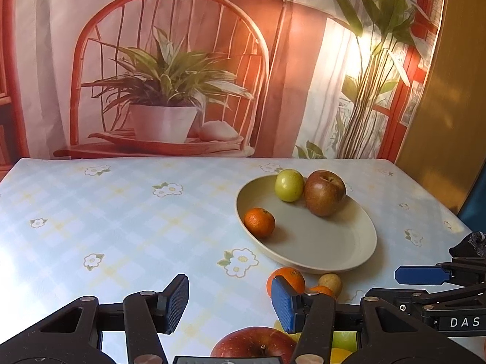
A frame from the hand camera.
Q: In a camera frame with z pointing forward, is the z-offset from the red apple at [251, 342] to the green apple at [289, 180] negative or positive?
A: positive
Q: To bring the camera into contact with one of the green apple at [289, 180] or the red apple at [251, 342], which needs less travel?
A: the red apple
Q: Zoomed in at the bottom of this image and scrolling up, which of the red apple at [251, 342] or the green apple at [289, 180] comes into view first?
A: the red apple
